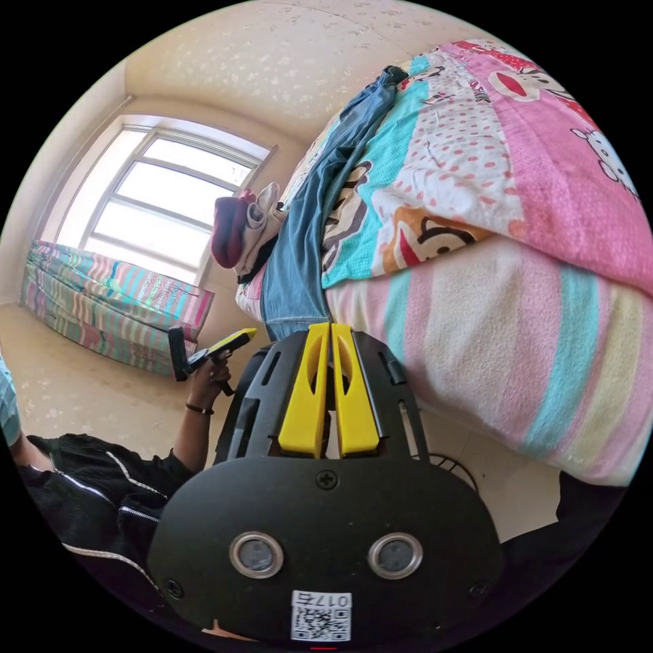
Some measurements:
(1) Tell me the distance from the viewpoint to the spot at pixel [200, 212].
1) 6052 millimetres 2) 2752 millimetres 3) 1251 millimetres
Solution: 3
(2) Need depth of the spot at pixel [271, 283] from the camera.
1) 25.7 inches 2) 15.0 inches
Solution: 2
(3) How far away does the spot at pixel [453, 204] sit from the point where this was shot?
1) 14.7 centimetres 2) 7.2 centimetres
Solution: 2
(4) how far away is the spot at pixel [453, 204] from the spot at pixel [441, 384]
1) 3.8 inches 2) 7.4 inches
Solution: 1
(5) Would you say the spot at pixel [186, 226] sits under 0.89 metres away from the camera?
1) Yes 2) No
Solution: 2
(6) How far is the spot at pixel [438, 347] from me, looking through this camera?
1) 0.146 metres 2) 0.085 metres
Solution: 2
